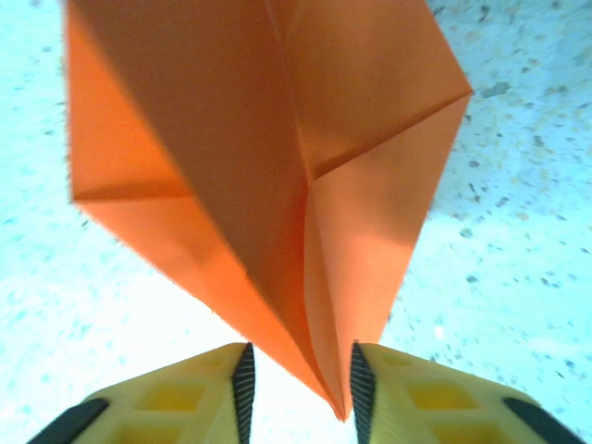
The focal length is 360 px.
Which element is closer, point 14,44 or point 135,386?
point 135,386

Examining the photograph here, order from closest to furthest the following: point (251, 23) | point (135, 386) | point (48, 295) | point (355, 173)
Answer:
1. point (135, 386)
2. point (251, 23)
3. point (355, 173)
4. point (48, 295)

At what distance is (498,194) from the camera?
0.372ft

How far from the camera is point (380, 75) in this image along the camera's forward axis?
0.326ft

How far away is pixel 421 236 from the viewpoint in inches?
4.78

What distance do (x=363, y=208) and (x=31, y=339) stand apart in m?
0.159

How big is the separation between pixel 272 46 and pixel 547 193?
3.69 inches

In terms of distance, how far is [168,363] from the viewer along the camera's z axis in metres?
0.156

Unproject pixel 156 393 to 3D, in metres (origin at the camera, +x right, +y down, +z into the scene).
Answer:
(-0.027, 0.033, 0.070)

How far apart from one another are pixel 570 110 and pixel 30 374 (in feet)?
0.784

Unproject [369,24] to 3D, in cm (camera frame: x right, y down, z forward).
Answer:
(1.9, -5.4, 9.6)

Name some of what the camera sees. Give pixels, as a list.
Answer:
- plane [278, 166]

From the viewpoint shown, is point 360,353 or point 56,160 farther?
point 56,160

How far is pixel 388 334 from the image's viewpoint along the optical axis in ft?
0.448

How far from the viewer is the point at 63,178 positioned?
0.131 metres

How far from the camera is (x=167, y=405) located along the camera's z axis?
0.237ft

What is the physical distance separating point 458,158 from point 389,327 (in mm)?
66

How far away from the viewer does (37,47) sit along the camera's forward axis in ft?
0.379
